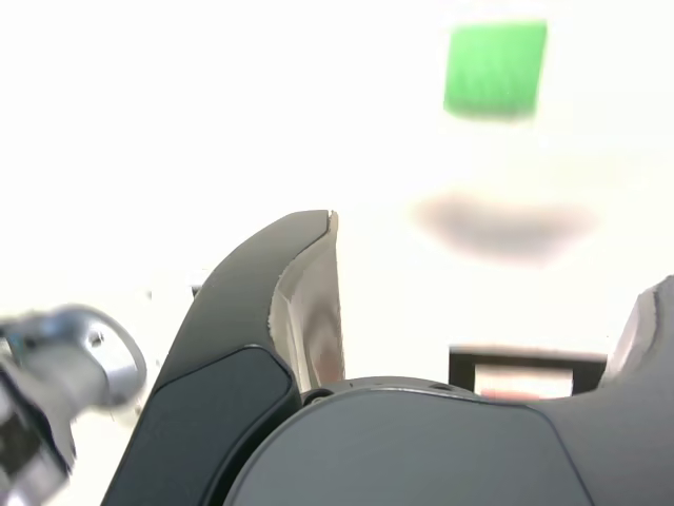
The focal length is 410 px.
Prompt: Is there a green cube in this image?
Response: yes

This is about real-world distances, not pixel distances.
Prompt: From pixel (491,239), how far is pixel (91,337)?
Response: around 12.8 inches

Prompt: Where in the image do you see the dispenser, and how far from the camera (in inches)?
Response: not in the image

